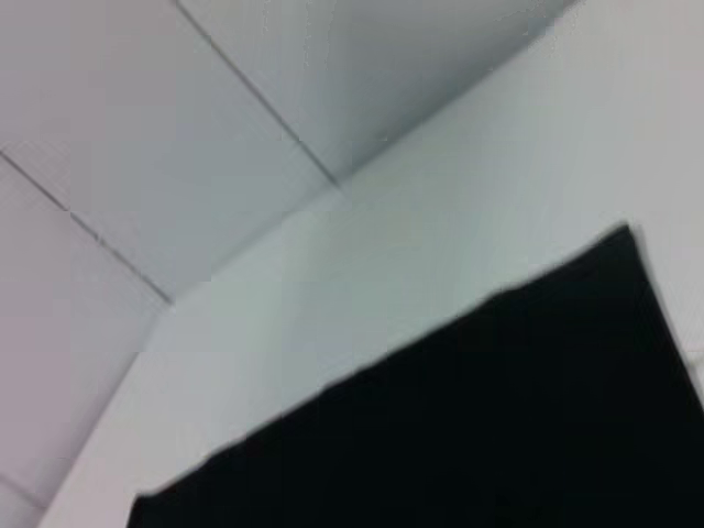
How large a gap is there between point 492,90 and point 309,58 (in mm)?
243

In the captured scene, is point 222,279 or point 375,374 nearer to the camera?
point 375,374

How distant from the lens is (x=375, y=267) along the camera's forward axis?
684 millimetres

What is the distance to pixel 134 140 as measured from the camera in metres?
0.979

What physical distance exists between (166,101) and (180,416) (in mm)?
439

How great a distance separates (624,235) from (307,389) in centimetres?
30.4

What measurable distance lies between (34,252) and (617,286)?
887 mm

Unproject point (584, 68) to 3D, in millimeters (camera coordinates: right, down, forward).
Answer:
(222, -194, 662)

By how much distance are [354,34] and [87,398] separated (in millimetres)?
646

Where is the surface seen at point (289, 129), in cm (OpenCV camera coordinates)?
(-9.7, -19.2, 94.0)

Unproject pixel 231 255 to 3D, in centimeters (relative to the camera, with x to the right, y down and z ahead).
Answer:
(-20.8, -1.6, 109.1)

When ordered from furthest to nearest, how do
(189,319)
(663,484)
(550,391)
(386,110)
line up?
(189,319), (386,110), (550,391), (663,484)

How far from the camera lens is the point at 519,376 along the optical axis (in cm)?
40.9

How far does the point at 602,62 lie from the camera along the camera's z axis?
645 millimetres

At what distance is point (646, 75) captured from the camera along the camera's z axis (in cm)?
56.8

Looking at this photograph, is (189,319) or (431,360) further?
(189,319)

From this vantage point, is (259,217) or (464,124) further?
(259,217)

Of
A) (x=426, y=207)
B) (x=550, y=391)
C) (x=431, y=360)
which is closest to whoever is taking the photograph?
(x=550, y=391)

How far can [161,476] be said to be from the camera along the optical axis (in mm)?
692

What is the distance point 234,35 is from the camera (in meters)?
0.867

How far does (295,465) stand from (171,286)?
695 mm

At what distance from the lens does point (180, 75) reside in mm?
909

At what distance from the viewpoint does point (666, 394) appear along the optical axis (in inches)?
12.84
